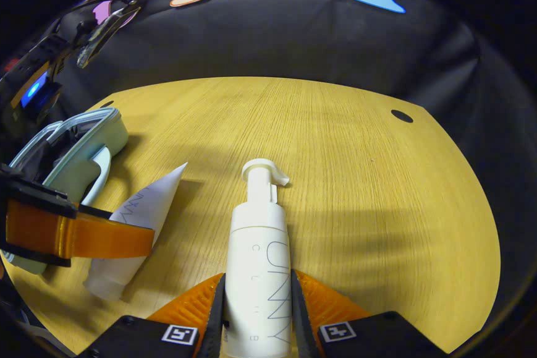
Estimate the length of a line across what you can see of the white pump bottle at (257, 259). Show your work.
Physical size ≈ 4.3 cm
Opposite edges: (227, 259), (290, 260)
Size in the image = √((290 - 227)² + (260 - 259)²) = 63 px
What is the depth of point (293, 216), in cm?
19.2
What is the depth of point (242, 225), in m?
0.143
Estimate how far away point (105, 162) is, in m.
0.193
